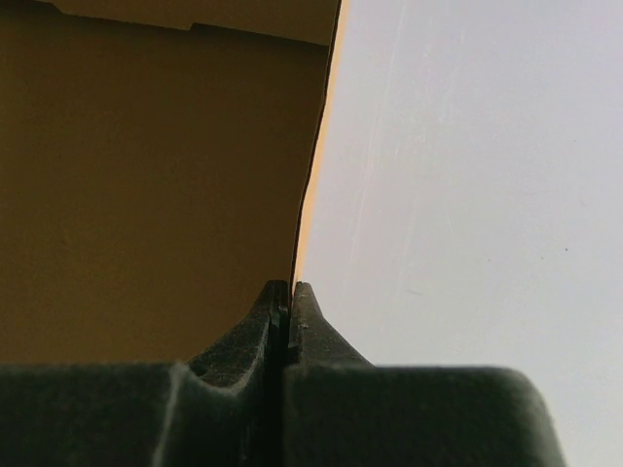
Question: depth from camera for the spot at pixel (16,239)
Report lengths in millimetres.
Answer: It's 196 mm away.

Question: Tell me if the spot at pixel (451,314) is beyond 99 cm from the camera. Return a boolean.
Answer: False

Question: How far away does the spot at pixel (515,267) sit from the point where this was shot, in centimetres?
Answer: Close to 47.3 cm.

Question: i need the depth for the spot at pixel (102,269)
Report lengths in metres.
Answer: Maybe 0.194 m.

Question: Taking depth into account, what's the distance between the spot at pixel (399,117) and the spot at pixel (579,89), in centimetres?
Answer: Best guess: 19.8 cm.

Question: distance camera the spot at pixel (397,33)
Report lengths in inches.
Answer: Roughly 20.6 in.

